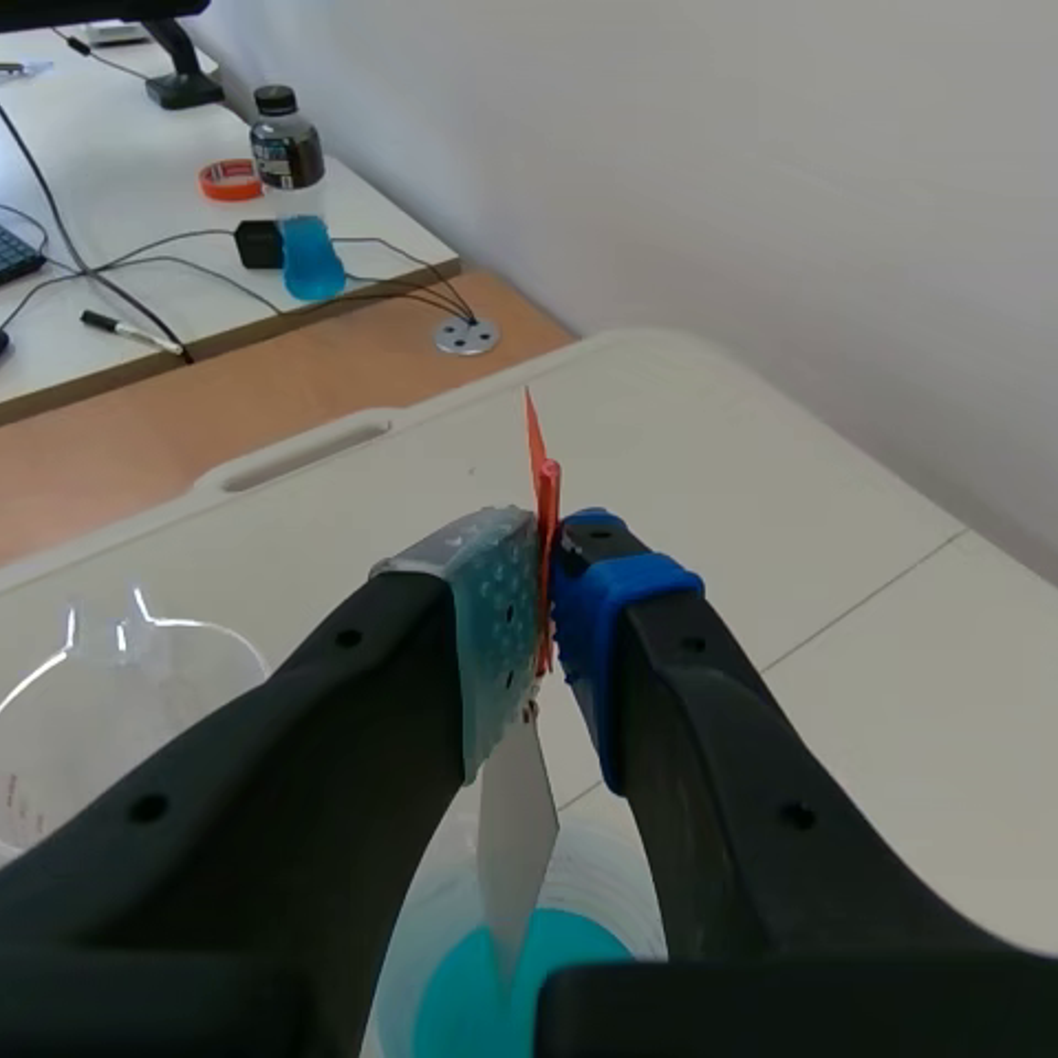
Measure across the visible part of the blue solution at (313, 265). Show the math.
Real size ~ 9.1 cm
Endpoints: (308, 217), (317, 300)
Size in the image = sqrt((317 - 308)**2 + (300 - 217)**2) = 83 px
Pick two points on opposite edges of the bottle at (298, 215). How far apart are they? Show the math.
Real size ~ 22.7 cm
Endpoints: (275, 87), (314, 301)
Size in the image = sqrt((314 - 275)**2 + (301 - 87)**2) = 218 px
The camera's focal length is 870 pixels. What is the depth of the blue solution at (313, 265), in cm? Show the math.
Depth = focal length * real size / size in the image = 870 * 9.1 / 83 = 95.4 cm
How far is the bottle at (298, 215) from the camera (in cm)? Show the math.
Depth = focal length * real size / size in the image = 870 * 22.7 / 218 = 90.6 cm
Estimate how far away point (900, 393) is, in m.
0.658
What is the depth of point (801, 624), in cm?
43.1
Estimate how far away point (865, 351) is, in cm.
66.9
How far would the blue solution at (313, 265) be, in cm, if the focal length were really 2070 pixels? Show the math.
Depth = focal length * real size / size in the image = 2070 * 9.1 / 83 = 227.0 cm
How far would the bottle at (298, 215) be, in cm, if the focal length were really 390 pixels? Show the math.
Depth = focal length * real size / size in the image = 390 * 22.7 / 218 = 40.6 cm
